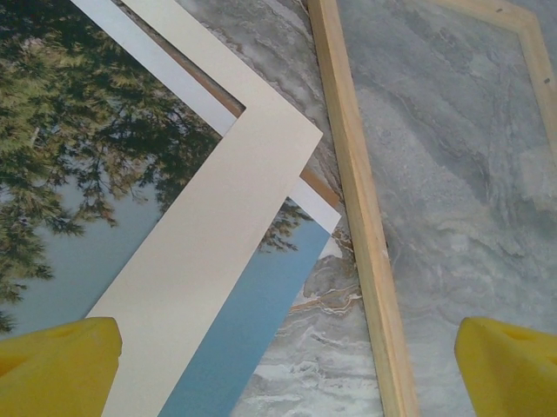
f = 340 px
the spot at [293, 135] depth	21.9 cm.
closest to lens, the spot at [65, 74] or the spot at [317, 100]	The spot at [65, 74].
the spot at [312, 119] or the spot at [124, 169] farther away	The spot at [312, 119].
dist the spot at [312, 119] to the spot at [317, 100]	1.6 cm.
